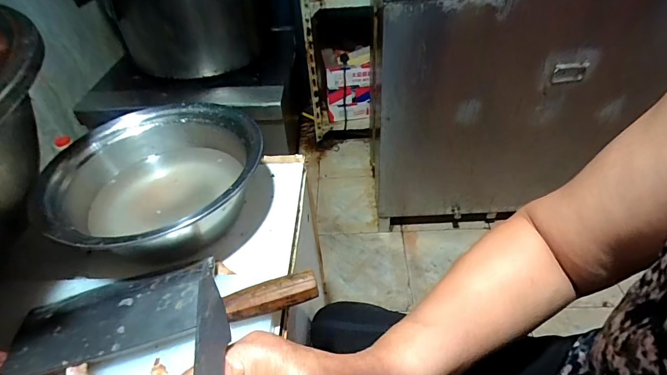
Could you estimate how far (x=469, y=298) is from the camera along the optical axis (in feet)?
0.899

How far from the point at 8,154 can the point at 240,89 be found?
38.92 inches

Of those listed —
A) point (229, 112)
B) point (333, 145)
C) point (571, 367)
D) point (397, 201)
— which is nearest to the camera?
point (571, 367)

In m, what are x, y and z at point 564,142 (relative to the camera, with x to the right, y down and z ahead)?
(0.673, -0.133, 1.086)

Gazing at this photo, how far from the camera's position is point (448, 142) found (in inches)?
41.65

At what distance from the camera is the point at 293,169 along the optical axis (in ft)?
1.877

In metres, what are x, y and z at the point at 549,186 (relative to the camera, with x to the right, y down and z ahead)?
(0.706, -0.004, 1.218)

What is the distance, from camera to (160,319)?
1.170 ft

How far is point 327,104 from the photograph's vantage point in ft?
5.277

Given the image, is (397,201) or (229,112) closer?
(229,112)

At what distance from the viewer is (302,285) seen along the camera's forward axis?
0.351 m

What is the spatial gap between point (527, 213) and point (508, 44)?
0.778 metres

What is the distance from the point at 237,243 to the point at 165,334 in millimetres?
148

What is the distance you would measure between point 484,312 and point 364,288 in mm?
880

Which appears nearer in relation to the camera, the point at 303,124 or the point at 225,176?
the point at 225,176

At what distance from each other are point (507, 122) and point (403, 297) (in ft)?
1.956

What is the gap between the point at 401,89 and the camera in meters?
1.018

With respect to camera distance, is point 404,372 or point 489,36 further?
point 489,36

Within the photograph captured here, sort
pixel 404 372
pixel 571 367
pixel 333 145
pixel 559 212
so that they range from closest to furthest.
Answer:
pixel 404 372 < pixel 559 212 < pixel 571 367 < pixel 333 145

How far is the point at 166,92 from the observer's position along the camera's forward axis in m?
1.270

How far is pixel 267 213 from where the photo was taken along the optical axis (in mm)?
511

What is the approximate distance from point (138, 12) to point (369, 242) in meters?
1.053

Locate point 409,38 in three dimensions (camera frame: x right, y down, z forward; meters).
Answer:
(0.188, -0.370, 0.923)
